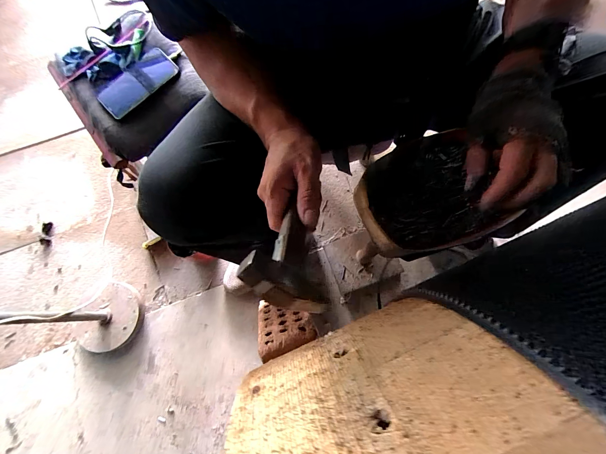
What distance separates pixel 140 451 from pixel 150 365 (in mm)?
189

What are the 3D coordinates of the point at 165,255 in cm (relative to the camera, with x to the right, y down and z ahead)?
(-37.7, 8.0, 79.6)

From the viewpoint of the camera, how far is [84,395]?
0.718 meters

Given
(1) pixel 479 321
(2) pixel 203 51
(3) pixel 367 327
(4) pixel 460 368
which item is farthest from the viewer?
(2) pixel 203 51

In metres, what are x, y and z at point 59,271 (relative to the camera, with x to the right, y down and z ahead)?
(-0.667, 0.122, 0.793)

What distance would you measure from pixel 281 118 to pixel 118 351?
0.743 metres

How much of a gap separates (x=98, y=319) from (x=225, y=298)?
31.1cm

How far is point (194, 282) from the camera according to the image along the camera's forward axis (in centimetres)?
78.6

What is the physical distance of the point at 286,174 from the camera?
0.315 meters

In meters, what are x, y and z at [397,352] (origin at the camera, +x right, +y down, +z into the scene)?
(0.082, 0.109, 0.251)

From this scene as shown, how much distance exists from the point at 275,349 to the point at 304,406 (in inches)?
11.30

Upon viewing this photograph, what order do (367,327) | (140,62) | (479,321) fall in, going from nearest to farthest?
(479,321)
(367,327)
(140,62)

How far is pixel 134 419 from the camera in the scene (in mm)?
694

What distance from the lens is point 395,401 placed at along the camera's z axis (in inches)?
8.28

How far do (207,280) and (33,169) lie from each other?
25.33 inches

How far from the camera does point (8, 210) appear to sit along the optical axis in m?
0.836

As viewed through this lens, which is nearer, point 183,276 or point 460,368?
point 460,368

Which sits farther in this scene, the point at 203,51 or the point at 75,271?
the point at 75,271

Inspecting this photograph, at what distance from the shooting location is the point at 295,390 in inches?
10.27

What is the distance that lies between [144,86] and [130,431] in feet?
2.585

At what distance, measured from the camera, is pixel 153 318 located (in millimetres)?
759

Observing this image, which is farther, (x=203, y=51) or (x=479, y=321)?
(x=203, y=51)

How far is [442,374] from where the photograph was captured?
0.214m
